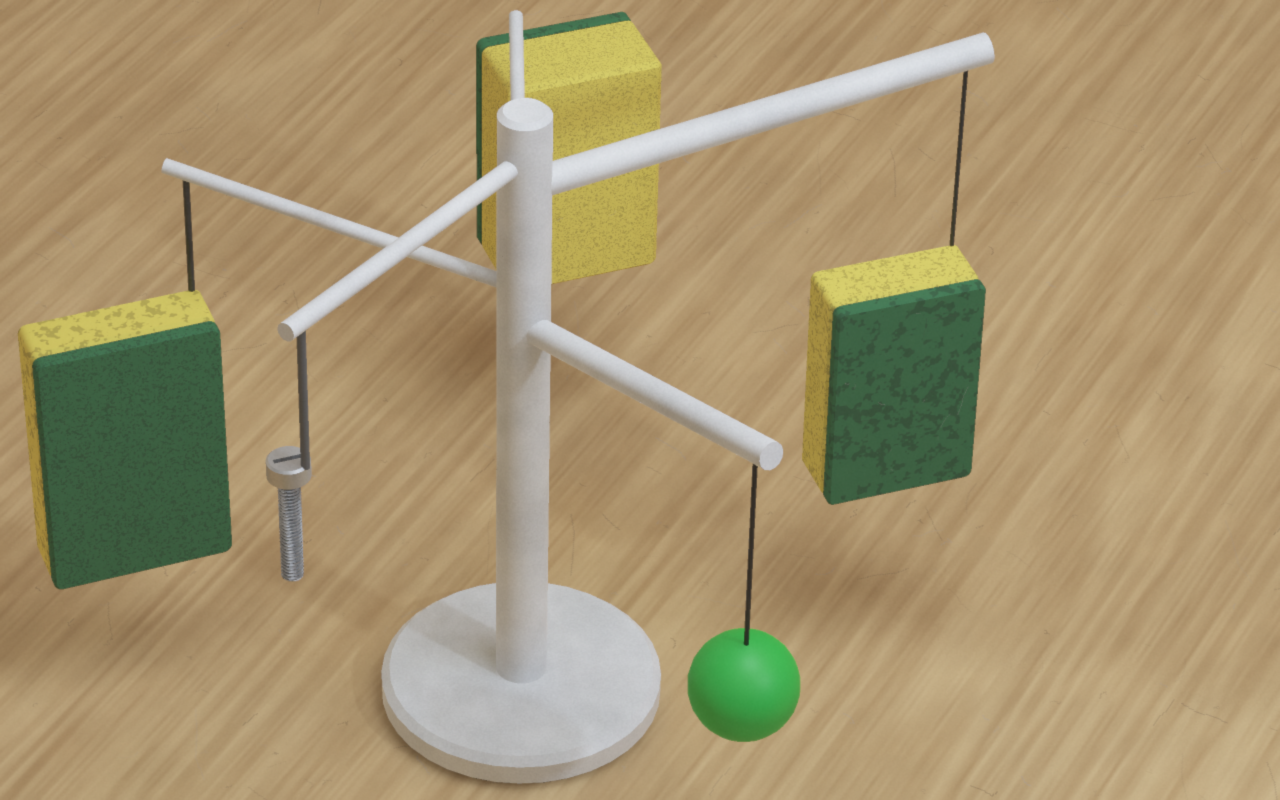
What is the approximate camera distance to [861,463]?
1.599 metres

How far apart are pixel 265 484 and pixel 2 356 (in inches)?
5.59

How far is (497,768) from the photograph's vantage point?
1597 millimetres

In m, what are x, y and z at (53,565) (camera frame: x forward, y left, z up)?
(1.589, 0.216, -0.061)

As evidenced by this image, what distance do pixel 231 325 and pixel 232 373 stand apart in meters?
0.033

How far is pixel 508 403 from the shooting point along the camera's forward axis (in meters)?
1.548

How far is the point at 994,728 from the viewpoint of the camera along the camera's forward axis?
1.635 metres

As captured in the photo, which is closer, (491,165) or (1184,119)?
(491,165)

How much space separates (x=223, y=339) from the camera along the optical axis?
5.962ft

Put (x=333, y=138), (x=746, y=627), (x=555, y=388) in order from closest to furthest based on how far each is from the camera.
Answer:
(x=746, y=627), (x=555, y=388), (x=333, y=138)

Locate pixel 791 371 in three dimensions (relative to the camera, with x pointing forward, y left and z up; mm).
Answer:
(1808, -64, 12)

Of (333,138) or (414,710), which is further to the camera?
(333,138)

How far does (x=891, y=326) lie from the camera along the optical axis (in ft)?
5.129

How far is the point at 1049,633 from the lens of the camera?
1.679 m

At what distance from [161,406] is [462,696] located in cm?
16.4

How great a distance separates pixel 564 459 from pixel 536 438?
0.660 ft

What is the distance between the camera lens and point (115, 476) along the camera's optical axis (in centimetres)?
157.4

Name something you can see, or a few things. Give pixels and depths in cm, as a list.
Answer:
- bolt [290,507]: 145.1 cm
- sponge [126,438]: 156.6 cm
